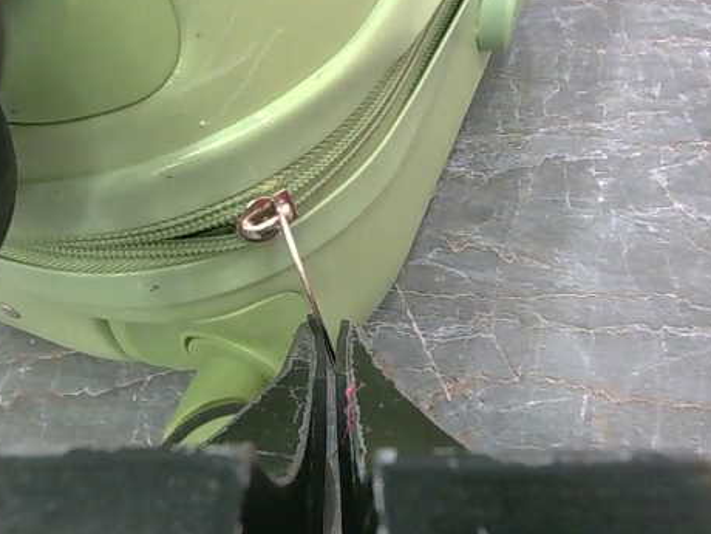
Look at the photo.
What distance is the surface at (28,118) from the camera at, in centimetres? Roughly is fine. 11 cm
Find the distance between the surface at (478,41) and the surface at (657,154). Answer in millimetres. 119 mm
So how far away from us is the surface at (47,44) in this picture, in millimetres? 101 mm
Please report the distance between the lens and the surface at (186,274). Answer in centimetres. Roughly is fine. 15 cm
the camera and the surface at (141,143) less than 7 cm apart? No
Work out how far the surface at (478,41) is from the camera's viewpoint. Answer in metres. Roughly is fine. 0.24 m
